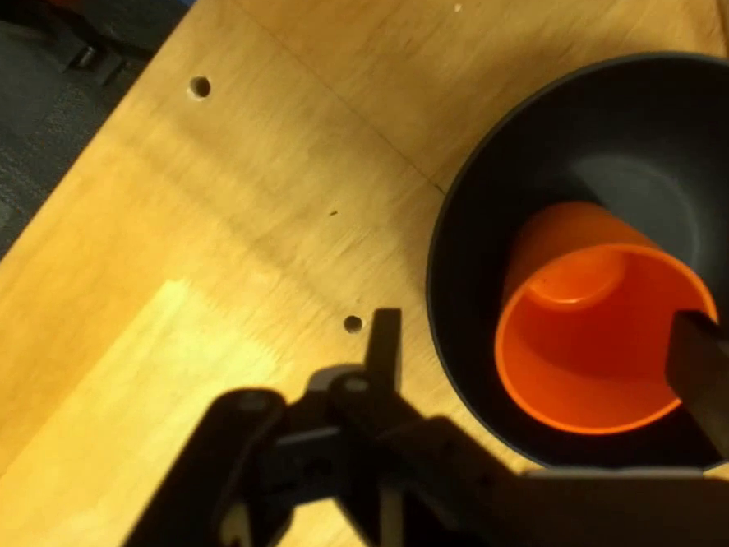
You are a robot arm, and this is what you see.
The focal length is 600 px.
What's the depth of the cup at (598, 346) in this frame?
Approximately 25.3cm
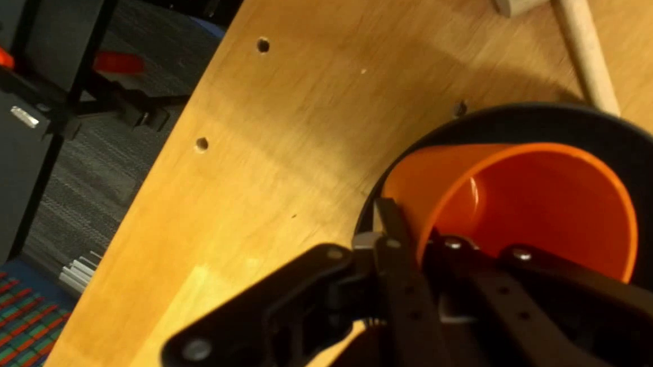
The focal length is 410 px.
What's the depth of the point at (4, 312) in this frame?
Approximately 117.6cm
